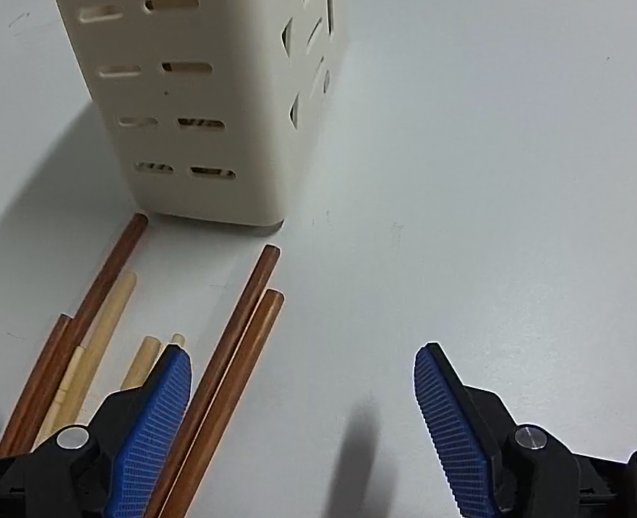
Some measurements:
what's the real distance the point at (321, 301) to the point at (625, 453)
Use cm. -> 13.8 cm
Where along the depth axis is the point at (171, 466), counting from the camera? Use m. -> 0.132 m
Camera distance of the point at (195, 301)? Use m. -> 0.174 m
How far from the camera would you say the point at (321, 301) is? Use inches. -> 6.8 in
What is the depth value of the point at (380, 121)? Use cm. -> 24.1 cm
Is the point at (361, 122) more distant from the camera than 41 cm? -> no
